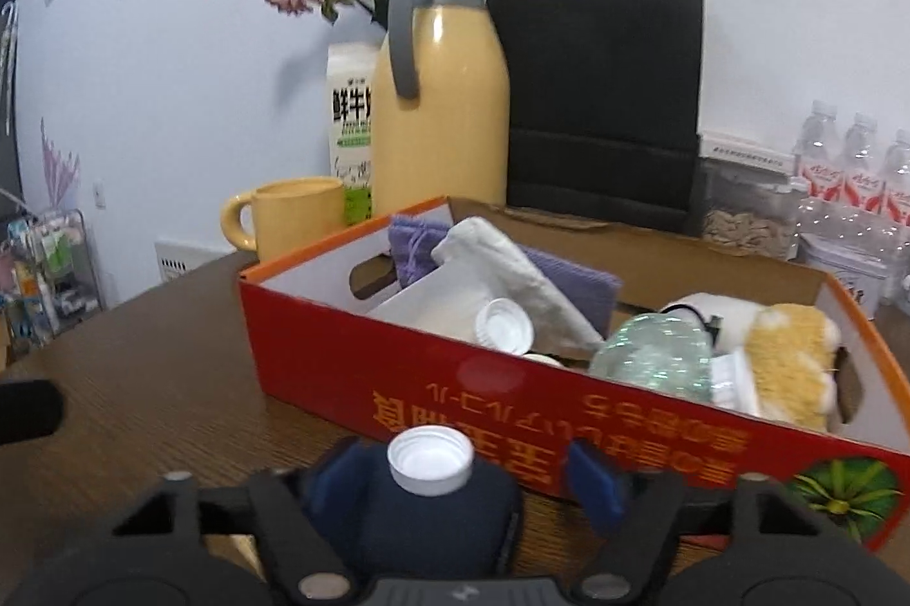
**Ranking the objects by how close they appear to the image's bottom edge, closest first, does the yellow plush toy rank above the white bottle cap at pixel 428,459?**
no

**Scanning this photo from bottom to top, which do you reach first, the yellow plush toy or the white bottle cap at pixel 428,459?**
the white bottle cap

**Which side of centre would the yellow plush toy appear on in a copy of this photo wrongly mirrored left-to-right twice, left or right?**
right

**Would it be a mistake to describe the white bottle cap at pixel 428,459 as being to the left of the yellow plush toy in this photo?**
no

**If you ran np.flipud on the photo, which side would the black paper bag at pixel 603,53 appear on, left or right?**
right

